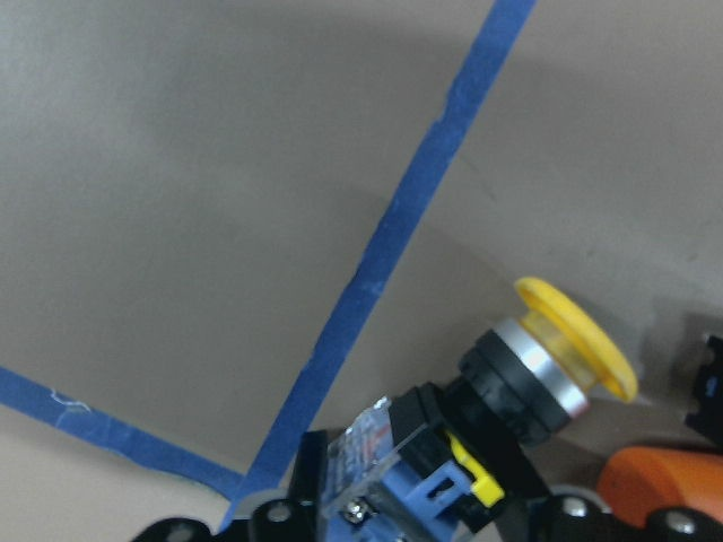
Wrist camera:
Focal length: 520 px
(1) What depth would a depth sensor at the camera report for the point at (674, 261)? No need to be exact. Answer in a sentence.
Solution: The image puts the point at (674, 261) at a depth of 16 centimetres.
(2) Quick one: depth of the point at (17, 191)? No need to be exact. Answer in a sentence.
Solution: The z-distance from the camera to the point at (17, 191) is 14 centimetres.
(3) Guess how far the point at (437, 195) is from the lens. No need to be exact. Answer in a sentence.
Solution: The z-distance from the camera to the point at (437, 195) is 15 centimetres.
